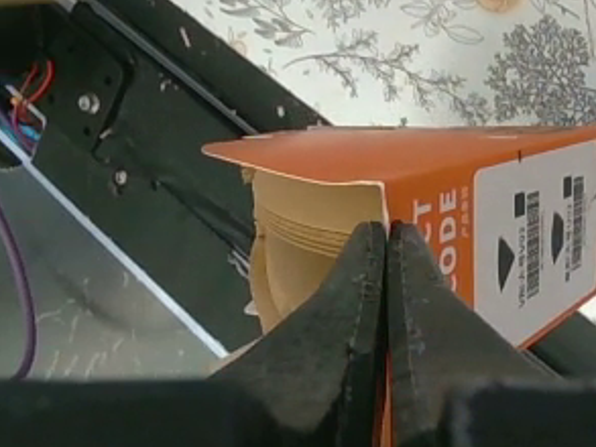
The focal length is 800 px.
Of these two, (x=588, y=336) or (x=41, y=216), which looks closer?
(x=588, y=336)

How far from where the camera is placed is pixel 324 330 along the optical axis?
3.75 inches

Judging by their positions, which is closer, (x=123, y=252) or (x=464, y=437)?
(x=464, y=437)

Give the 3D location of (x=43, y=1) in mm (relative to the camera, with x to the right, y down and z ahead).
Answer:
(-172, -152, 551)

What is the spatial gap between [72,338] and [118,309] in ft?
0.177

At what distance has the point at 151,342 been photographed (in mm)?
558

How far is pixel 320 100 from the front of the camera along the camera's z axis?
457 millimetres

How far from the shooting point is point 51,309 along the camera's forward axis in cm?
60.9

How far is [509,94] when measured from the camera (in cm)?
39.4

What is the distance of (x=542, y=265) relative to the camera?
0.654ft

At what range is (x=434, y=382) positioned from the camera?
0.253ft

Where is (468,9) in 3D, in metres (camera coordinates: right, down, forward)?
(0.088, -0.111, 0.399)

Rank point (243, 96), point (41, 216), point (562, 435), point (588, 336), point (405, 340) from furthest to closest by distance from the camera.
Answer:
point (41, 216)
point (243, 96)
point (588, 336)
point (405, 340)
point (562, 435)

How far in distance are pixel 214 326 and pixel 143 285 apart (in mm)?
65

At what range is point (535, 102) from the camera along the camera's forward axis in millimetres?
387

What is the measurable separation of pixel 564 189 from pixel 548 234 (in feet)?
0.048

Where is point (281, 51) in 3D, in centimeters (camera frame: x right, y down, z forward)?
(-0.9, -10.1, 46.7)

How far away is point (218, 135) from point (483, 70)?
0.177m

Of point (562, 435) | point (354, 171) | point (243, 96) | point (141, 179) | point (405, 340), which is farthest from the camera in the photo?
point (141, 179)

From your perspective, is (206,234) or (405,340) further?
(206,234)

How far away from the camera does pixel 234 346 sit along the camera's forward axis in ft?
1.691

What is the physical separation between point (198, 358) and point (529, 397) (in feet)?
1.687

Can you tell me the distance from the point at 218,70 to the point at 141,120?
0.068m
